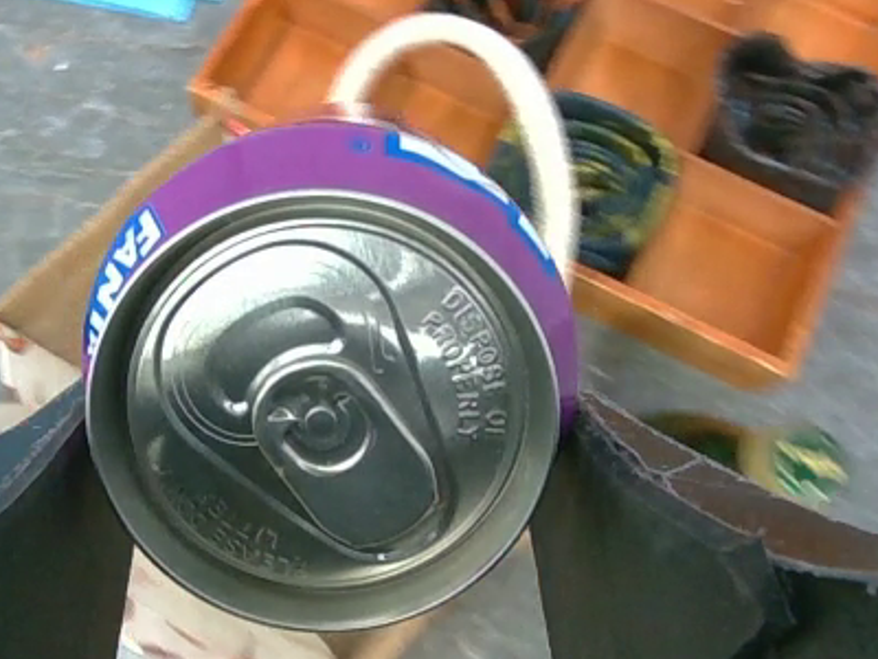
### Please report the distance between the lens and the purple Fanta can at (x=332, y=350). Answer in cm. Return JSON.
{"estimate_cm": 10.3}

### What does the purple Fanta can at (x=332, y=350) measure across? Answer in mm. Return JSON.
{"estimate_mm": 62}

